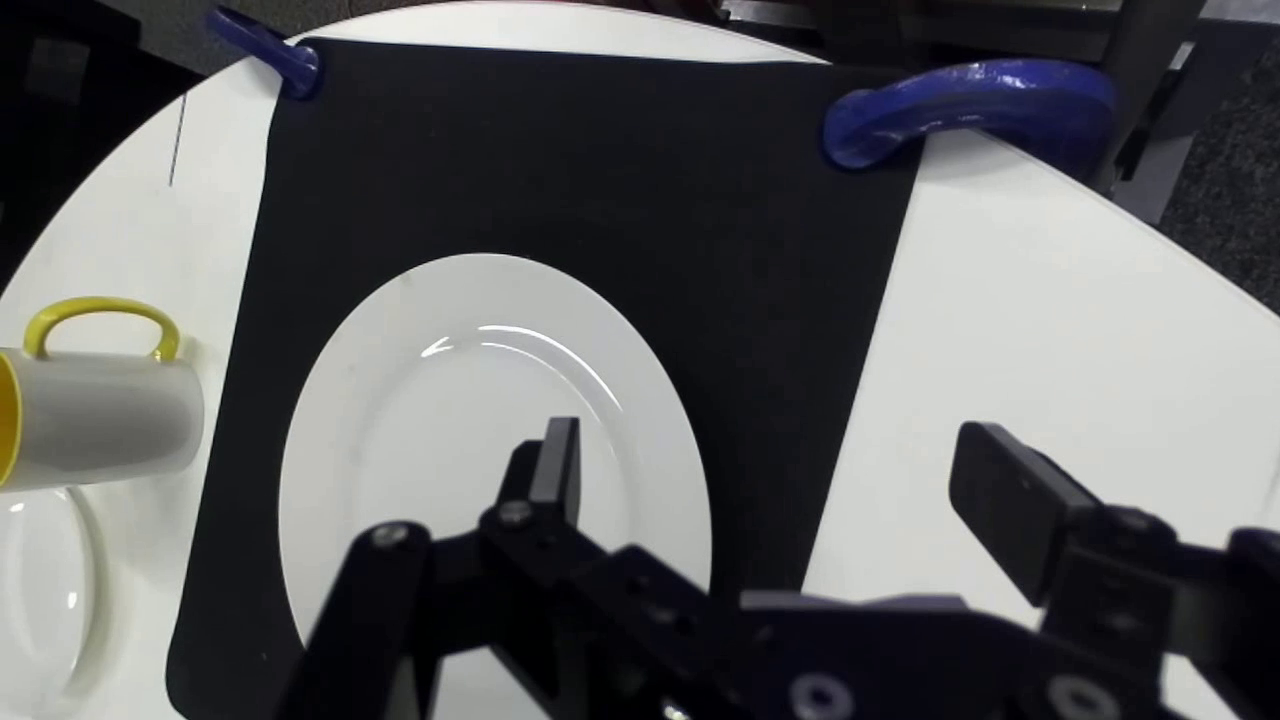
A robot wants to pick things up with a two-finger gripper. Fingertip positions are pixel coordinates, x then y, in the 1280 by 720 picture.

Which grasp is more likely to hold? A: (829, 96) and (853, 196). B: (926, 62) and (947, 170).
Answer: B

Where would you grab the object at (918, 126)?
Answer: [[950, 58], [962, 167]]

